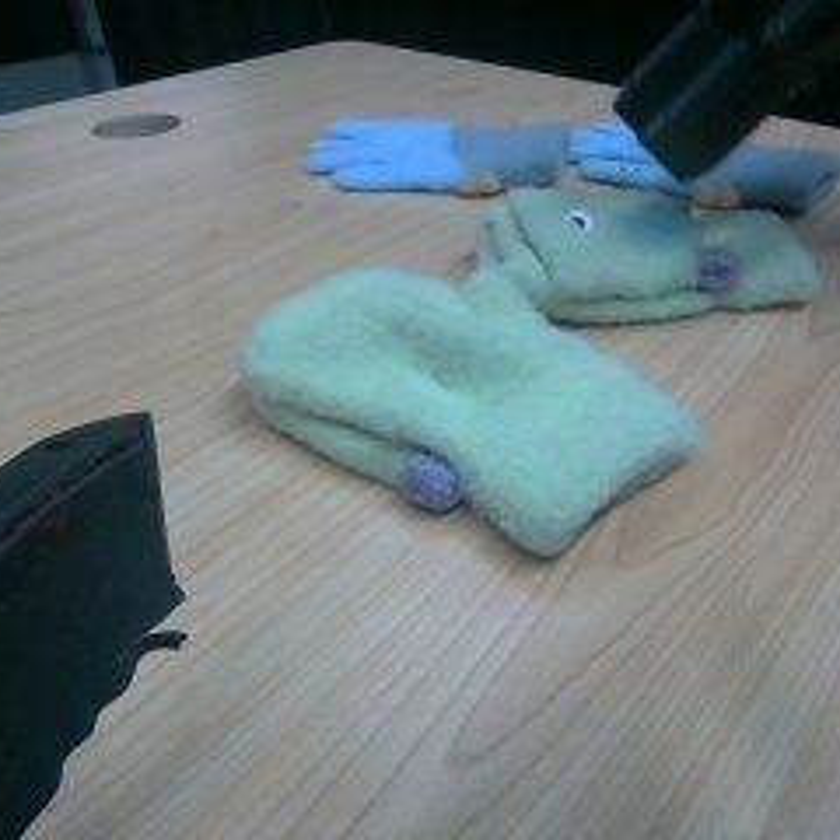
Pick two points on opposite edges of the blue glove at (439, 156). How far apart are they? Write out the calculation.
True span ≈ 12.7 cm
Edges: (310, 153), (565, 160)
Span in the image = √((565 − 310)² + (160 − 153)²) = 255 px
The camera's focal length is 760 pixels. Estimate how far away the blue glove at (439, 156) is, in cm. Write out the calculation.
Distance from the camera = focal length × true span ÷ span in the image = 760 × 12.7 ÷ 255 = 37.9 cm
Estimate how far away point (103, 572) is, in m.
0.079
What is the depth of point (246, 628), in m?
0.157
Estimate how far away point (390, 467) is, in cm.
18.9
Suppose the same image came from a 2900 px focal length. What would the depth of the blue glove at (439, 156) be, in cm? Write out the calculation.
Distance from the camera = focal length × true span ÷ span in the image = 2900 × 12.7 ÷ 255 = 144.4 cm
